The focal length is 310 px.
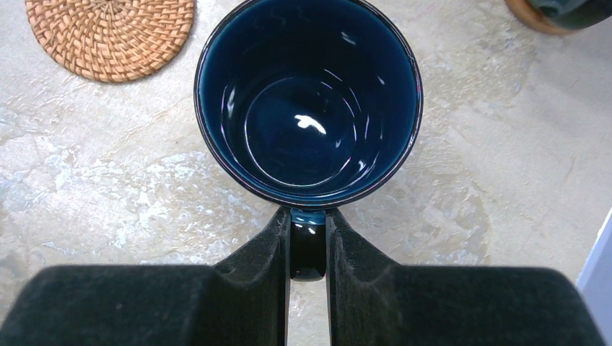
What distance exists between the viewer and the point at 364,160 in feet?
0.533

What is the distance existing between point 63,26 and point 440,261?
304 mm

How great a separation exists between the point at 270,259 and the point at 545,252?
0.242m

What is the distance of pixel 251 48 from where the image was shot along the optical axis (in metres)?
0.139

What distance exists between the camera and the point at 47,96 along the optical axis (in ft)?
0.681

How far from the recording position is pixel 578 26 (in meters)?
0.178

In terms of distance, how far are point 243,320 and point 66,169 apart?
222mm

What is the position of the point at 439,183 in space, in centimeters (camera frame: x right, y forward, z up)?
(9.2, 22.7, -0.4)

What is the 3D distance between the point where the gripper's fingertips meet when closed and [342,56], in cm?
7.7

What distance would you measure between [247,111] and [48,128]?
14.8cm

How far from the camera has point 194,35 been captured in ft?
0.705

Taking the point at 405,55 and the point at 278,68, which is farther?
the point at 278,68

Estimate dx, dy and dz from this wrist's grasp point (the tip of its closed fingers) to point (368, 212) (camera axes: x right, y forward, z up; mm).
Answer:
(42, 73, -9)

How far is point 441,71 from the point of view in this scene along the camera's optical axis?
228 millimetres

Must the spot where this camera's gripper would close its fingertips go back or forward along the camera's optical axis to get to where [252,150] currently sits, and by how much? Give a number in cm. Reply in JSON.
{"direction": "forward", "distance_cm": 2.3}

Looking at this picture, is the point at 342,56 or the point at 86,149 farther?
the point at 86,149

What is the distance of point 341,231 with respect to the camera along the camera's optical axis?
0.107 meters

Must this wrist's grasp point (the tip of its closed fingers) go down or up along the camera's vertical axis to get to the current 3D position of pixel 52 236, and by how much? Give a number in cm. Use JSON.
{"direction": "down", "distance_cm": 2.4}

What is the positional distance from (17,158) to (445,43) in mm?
307

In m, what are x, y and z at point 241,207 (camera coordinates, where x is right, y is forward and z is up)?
(-0.049, 0.216, -0.020)

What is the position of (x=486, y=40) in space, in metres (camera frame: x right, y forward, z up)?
(0.130, 0.230, 0.103)

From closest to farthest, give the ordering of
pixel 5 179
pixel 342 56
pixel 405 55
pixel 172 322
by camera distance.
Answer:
1. pixel 172 322
2. pixel 405 55
3. pixel 342 56
4. pixel 5 179

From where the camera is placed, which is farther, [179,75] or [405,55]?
[179,75]

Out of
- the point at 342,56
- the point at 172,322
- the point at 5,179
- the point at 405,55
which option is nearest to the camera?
the point at 172,322

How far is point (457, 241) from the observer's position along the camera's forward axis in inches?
8.96

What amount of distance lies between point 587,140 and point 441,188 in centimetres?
12.1

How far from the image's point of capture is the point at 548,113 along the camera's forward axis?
233 mm
